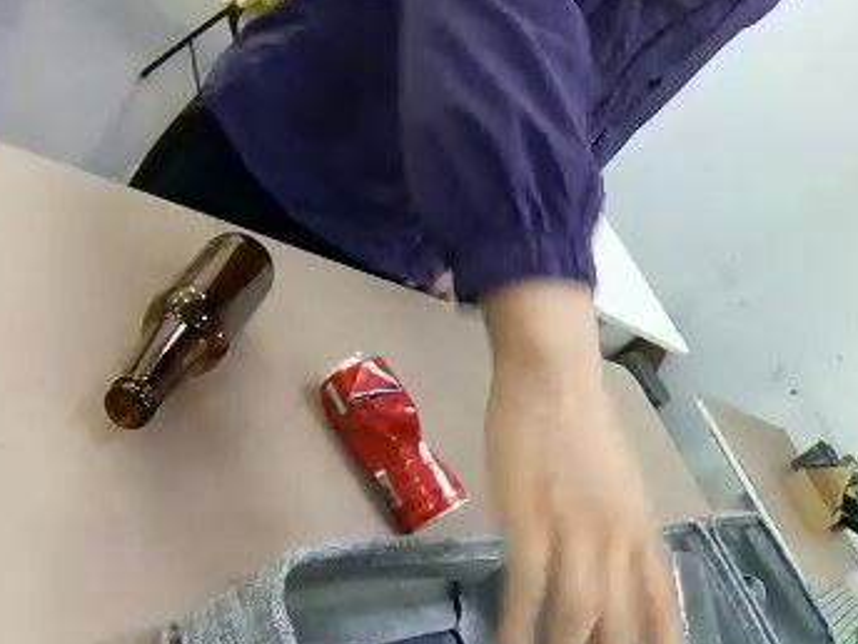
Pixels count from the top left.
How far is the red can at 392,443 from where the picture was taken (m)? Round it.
The camera is 0.61 metres from the red can at 392,443.
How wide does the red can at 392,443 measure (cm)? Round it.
Something like 5 centimetres.
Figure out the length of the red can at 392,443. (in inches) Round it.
Estimated 5 inches.
